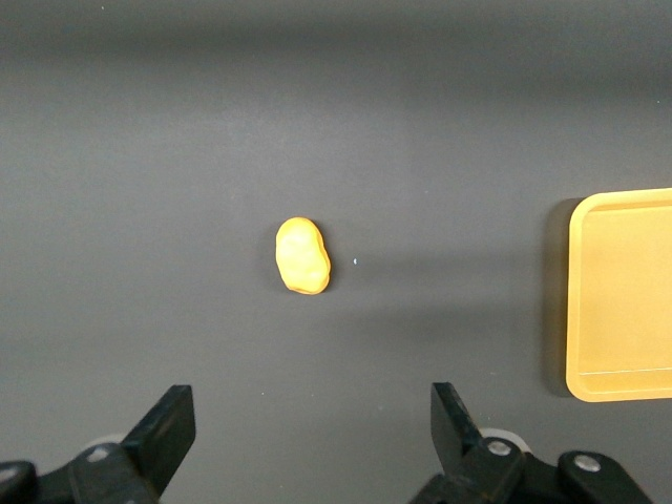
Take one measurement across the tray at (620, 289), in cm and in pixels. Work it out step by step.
Real size ≈ 26.2 cm
Opposite edges: (618, 192), (618, 399)
Size in the image = 399 − 192 = 207 px
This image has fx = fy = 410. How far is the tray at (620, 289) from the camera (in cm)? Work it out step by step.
Depth = focal length × real size ÷ size in the image = 410 × 26.2 ÷ 207 = 51.9 cm
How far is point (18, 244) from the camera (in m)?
0.521
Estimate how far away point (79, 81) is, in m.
0.486
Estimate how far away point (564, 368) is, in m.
0.534
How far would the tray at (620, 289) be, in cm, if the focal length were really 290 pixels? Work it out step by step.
Depth = focal length × real size ÷ size in the image = 290 × 26.2 ÷ 207 = 36.7 cm
